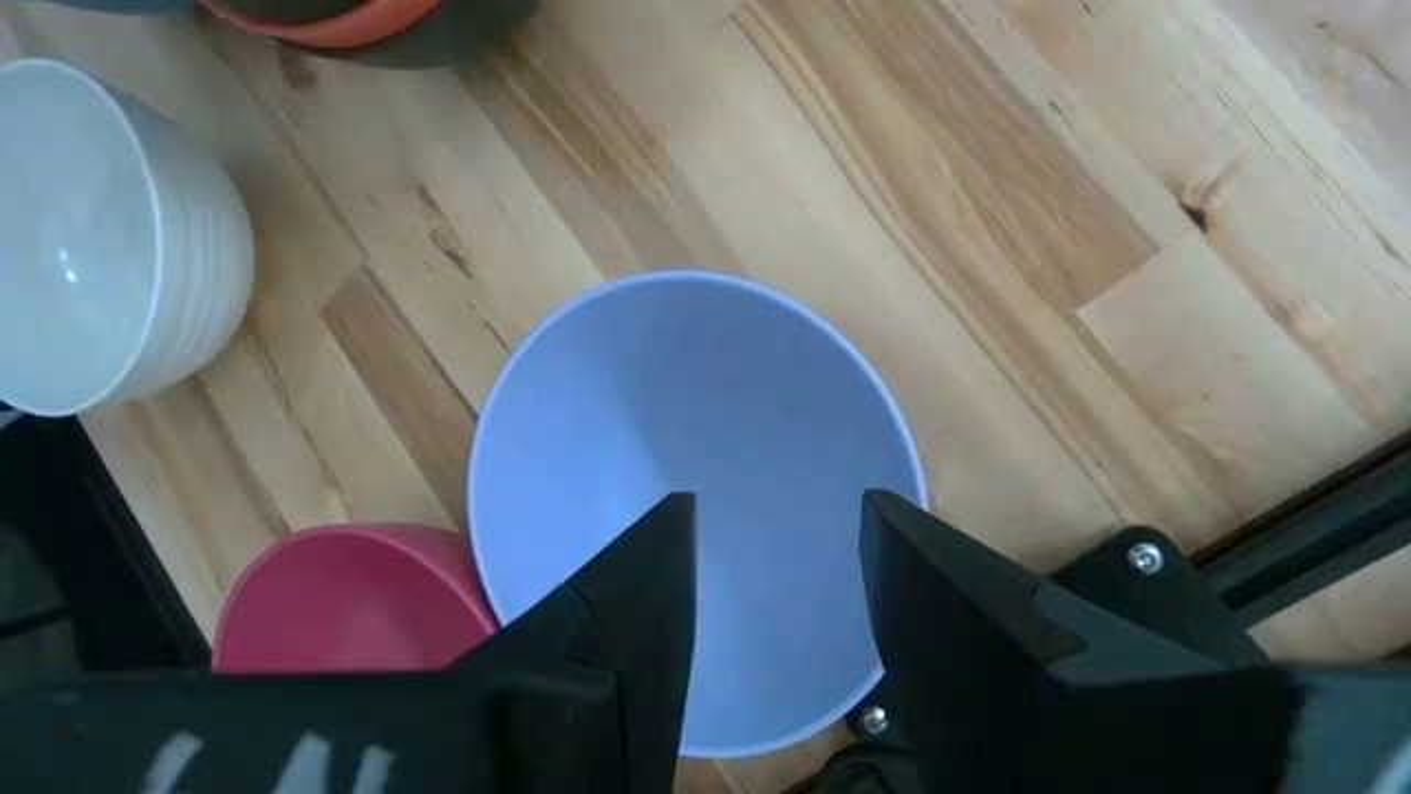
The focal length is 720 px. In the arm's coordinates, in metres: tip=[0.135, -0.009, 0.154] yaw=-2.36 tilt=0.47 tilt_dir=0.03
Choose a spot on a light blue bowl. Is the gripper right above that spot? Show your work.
Light blue bowl: at (684, 387)
Where the gripper would land: (881, 444)
Offset right in the image ≈ -0.076 m
Offset up in the image ≈ 0.015 m
Image right, in the arm's axes = (cos(yaw), sin(yaw)) = (cos(-2.36), sin(-2.36)) = (-0.710, -0.704)
Image up, in the arm's axes = (-sin(yaw), cos(yaw)) = (0.704, -0.710)
Move = offset right × image right + offset up × image up = -0.076 × (-0.710, -0.704) + 0.015 × (0.704, -0.710) = (0.065, 0.043) m
Goal = tip + move = (0.135, -0.009) + (0.065, 0.043) = (0.200, 0.034) m
Distance to move = √(0.065² + 0.043²) = 0.078 m
Lined up (within 0.02 m)? 0.078 ≥ 0.02, so no
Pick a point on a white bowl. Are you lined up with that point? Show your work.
White bowl: at (124, 221)
Where the gripper would land: (881, 444)
Offset right in the image ≈ -0.358 m
Offset up in the image ≈ 0.091 m
Image right, in the arm's axes = (cos(yaw), sin(yaw)) = (cos(-2.36), sin(-2.36)) = (-0.710, -0.704)
Image up, in the arm's axes = (-sin(yaw), cos(yaw)) = (0.704, -0.710)
Move = offset right × image right + offset up × image up = -0.358 × (-0.710, -0.704) + 0.091 × (0.704, -0.710) = (0.318, 0.187) m
Goal = tip + move = (0.135, -0.009) + (0.318, 0.187) = (0.453, 0.178) m
Distance to move = √(0.318² + 0.187²) = 0.369 m
Lined up (within 0.02 m)? 0.369 ≥ 0.02, so no
